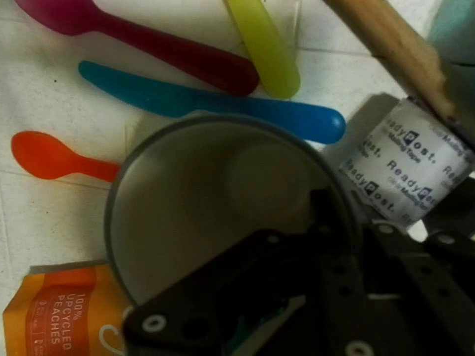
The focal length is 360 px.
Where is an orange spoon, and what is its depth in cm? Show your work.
Position in the image: (46, 154)
Endpoints: (11, 142), (92, 177)
Apparent span = √((92 − 11)² + (177 − 142)²) = 88 px
Actual span ≈ 6.6 cm
Depth = focal length × actual span / apparent span = 360 × 6.6 / 88 = 27.0 cm
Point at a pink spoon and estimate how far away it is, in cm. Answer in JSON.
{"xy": [164, 49], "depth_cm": 21.9}
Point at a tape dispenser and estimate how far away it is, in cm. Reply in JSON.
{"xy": [404, 163], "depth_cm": 18.1}
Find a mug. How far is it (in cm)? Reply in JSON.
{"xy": [164, 232], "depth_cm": 18.2}
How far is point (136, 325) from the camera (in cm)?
8.4
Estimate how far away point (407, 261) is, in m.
0.102
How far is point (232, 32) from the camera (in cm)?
21.1
